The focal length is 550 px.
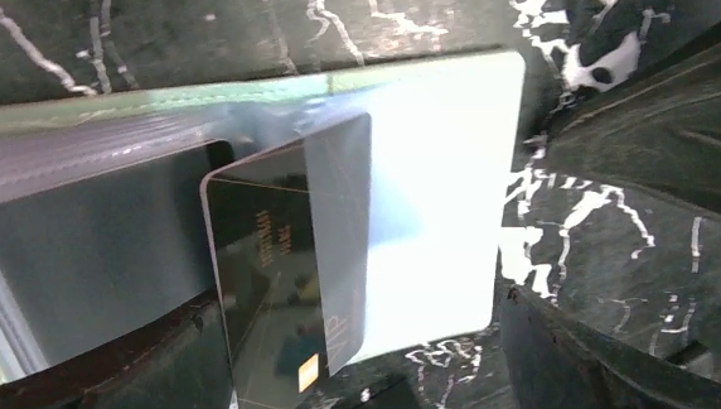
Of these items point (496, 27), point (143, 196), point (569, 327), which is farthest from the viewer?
point (496, 27)

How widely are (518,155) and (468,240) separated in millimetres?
33

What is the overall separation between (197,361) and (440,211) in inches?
3.59

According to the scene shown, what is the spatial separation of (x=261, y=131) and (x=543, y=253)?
0.120 meters

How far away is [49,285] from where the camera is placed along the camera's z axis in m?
0.126

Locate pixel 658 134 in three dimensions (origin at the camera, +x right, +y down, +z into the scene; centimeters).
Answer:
(8.0, -1.9, 14.4)

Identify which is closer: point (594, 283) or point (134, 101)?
point (134, 101)

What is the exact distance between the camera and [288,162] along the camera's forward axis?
0.407ft

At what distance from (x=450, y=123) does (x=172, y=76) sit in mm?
77

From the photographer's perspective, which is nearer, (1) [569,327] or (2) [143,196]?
(1) [569,327]

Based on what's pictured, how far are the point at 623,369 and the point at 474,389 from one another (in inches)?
6.21

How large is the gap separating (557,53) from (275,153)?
9.5 centimetres

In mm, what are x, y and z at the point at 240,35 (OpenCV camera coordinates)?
(-29, -40, 133)

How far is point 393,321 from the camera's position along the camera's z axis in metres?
0.191

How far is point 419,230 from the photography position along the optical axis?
0.175 metres

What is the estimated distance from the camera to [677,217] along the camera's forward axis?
0.718ft

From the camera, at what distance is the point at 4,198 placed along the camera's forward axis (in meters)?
0.117

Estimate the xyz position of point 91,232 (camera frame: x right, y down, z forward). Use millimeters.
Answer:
(-61, 7, 126)

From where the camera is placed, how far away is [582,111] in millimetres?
158

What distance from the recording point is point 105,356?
93 mm

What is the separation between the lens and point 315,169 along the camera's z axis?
0.132m

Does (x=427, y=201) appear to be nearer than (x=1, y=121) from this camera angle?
No

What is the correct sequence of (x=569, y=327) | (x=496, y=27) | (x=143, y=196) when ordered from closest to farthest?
1. (x=569, y=327)
2. (x=143, y=196)
3. (x=496, y=27)
